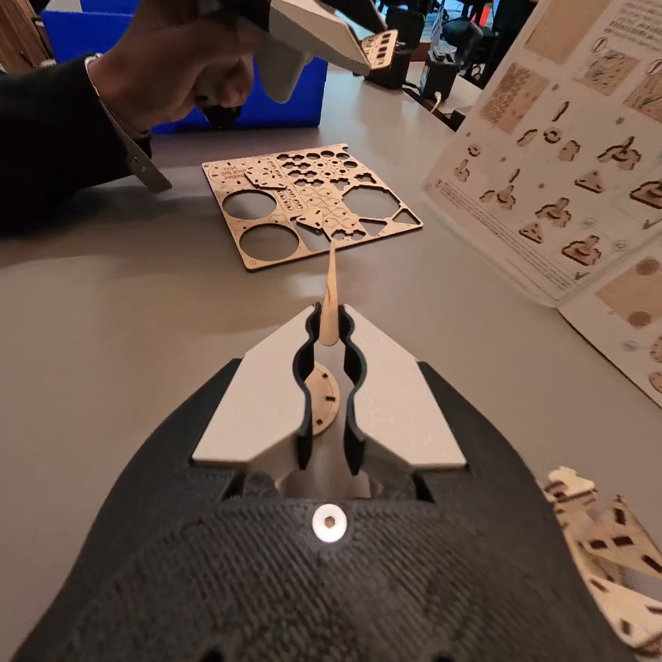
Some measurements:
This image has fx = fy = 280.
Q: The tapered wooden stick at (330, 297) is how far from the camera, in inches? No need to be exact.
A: 6in
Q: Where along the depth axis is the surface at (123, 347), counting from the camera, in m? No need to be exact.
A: 0.19m
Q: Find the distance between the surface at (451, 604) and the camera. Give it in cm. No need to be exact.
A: 4cm
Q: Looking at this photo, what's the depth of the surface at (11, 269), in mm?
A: 215mm
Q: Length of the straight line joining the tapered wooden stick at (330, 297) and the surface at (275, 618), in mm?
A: 127mm
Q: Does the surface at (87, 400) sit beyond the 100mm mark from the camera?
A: yep
